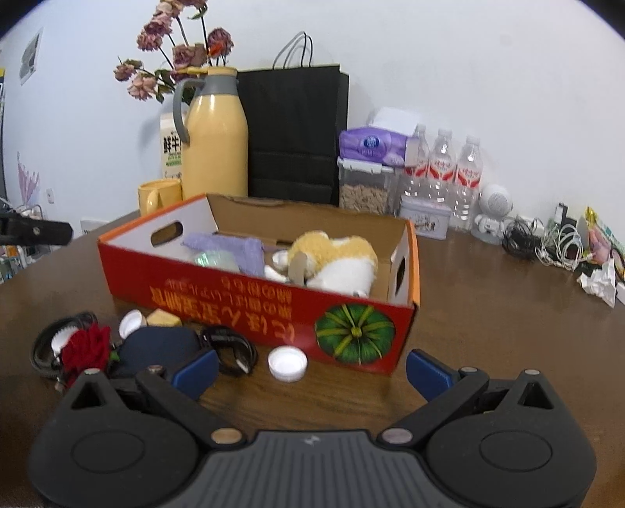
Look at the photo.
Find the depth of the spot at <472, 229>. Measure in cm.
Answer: 60.3 centimeters
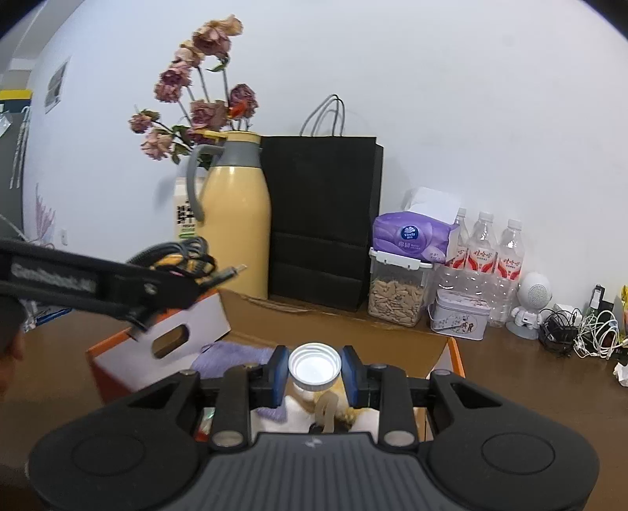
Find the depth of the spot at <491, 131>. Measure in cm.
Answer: 46.9 centimeters
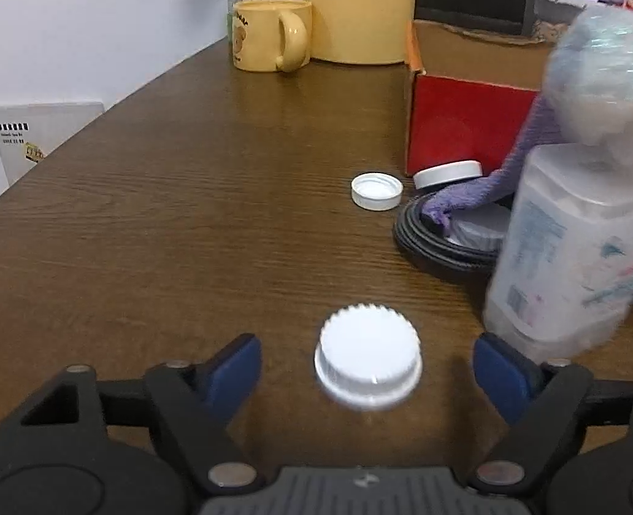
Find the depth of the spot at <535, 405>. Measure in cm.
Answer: 7.9 centimeters
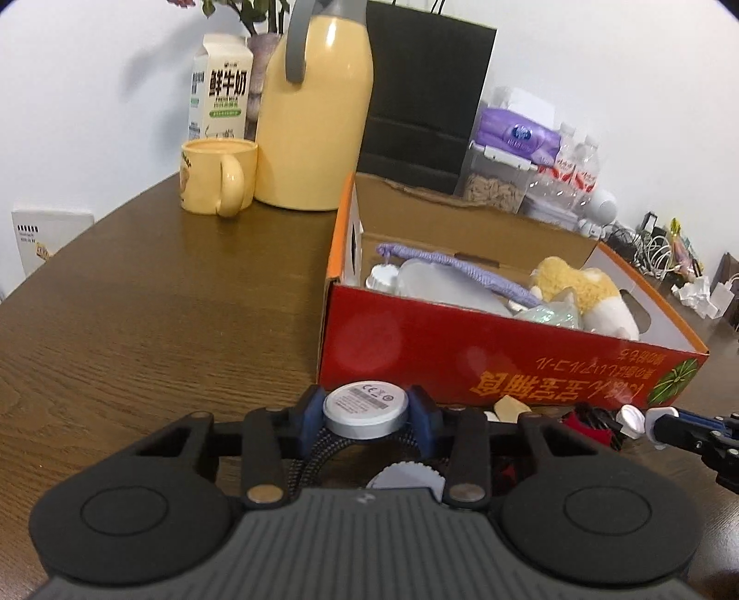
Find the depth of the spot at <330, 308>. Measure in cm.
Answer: 15.4 centimeters
